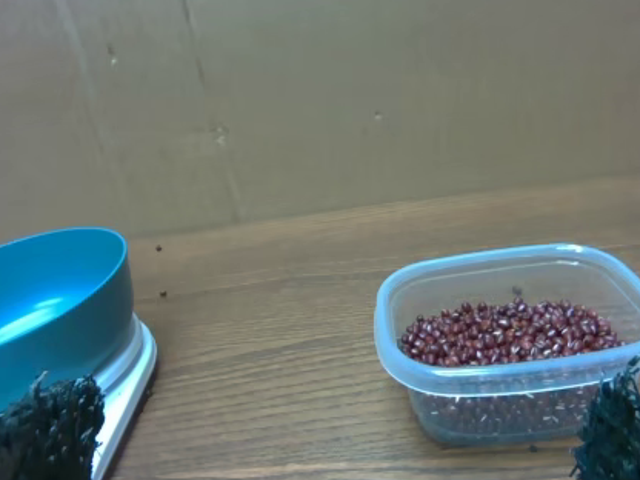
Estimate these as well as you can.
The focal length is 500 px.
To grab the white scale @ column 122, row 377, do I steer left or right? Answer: Confirmed: left.
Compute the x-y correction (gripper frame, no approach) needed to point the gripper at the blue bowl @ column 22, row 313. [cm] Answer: Go 27.4 cm to the left and 16.8 cm down.
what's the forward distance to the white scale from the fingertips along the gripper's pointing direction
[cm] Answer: Around 20.6 cm to go.
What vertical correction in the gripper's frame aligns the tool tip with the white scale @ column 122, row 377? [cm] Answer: Go 17.8 cm down.
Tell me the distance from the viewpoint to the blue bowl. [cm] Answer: 41.4 cm, roughly.
